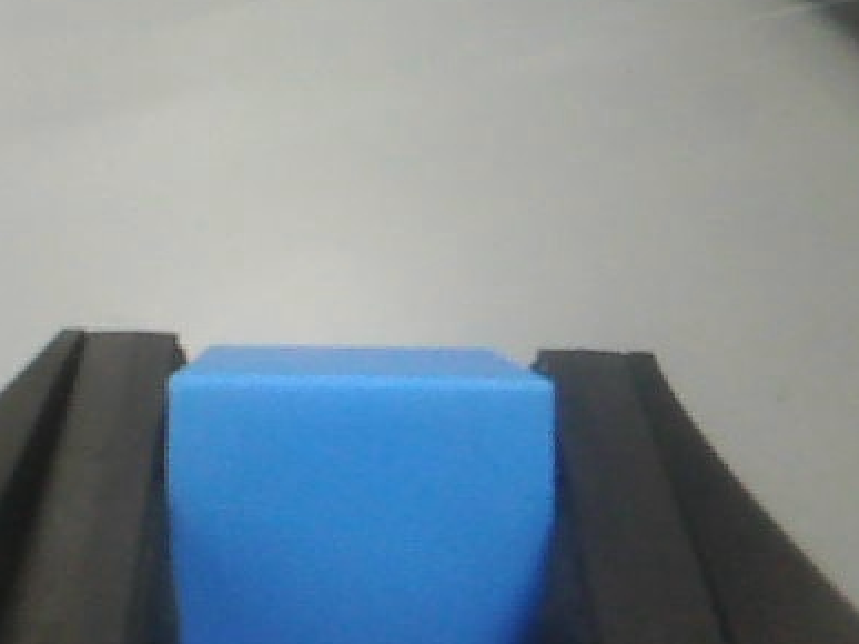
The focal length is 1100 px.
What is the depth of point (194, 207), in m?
1.441
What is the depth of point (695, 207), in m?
1.465
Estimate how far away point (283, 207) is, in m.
1.446
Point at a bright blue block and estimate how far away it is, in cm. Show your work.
Position in the image: (362, 489)
Edges: (175, 555), (545, 561)
Size in pixels = √((545 − 175)² + (561 − 555)²) = 370 px
True size ≈ 3.6 cm
Depth = focal length × true size / size in pixels = 1100 × 3.6 / 370 = 10.7 cm
